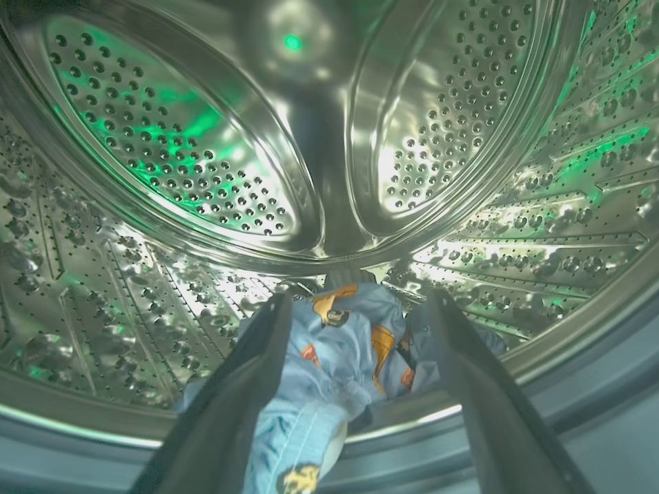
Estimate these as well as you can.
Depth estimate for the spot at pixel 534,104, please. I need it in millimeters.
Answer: 300
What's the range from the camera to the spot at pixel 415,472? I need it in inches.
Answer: 6.0
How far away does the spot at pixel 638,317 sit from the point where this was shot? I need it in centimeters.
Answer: 12.6
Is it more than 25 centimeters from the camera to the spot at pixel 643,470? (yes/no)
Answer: No
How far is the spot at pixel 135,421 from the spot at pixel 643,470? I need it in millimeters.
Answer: 201
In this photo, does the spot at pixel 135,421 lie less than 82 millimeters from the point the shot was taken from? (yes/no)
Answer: No
